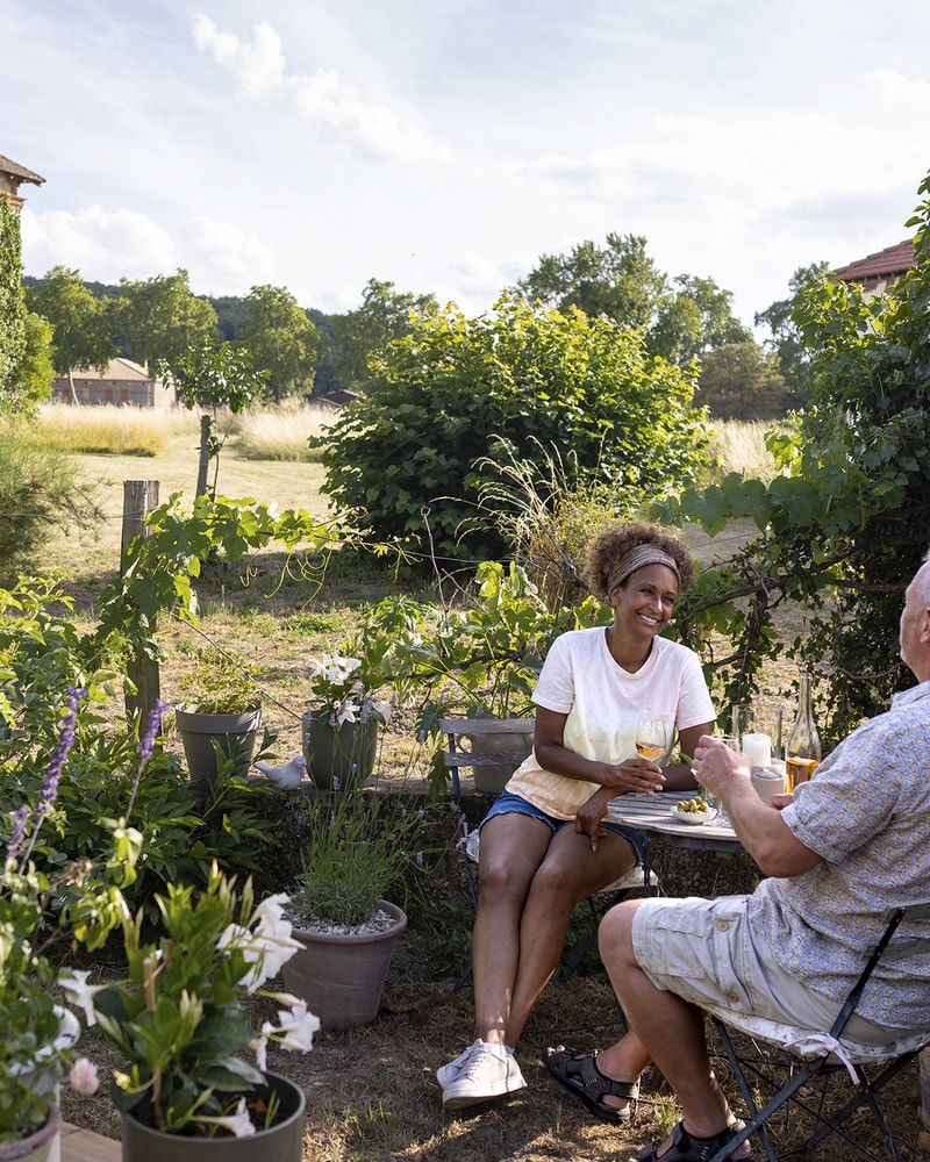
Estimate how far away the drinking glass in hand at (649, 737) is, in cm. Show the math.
Edge pixels: (651, 719), (651, 761)
Actual span ≈ 11.0 cm
Span in pixels = 761 - 719 = 42 px
Focal length ≈ 1150 px
Depth = focal length * actual span / span in pixels = 1150 * 11.0 / 42 = 301.2 cm
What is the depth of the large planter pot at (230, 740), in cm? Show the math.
Edge pixels: (176, 724), (260, 724)
Actual span ≈ 27.8 cm
Span in pixels = 260 - 176 = 84 px
Depth = focal length * actual span / span in pixels = 1150 * 27.8 / 84 = 380.6 cm
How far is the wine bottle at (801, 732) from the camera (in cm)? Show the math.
Edge pixels: (803, 672), (803, 782)
Actual span ≈ 25.8 cm
Span in pixels = 782 - 672 = 110 px
Depth = focal length * actual span / span in pixels = 1150 * 25.8 / 110 = 269.7 cm
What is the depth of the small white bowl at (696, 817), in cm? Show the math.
Edge pixels: (672, 812), (714, 815)
Actual span ≈ 9.7 cm
Span in pixels = sqrt((714 - 672)^2 + (815 - 812)^2) = 42 px
Depth = focal length * actual span / span in pixels = 1150 * 9.7 / 42 = 265.6 cm
